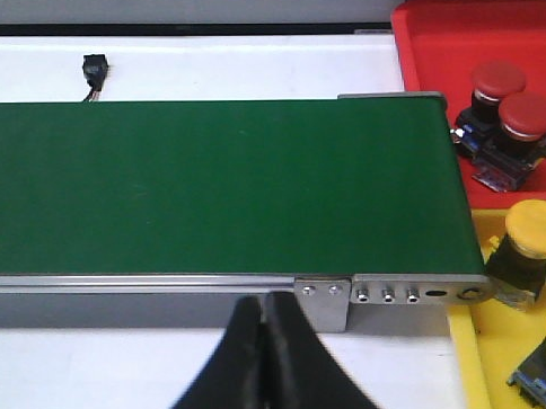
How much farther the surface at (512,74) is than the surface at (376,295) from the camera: 3.1 inches.
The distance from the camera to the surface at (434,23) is 21.5 inches.
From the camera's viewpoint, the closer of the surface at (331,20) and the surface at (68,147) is the surface at (68,147).
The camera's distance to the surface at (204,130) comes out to 15.6 inches.
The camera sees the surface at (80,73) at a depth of 21.4 inches.
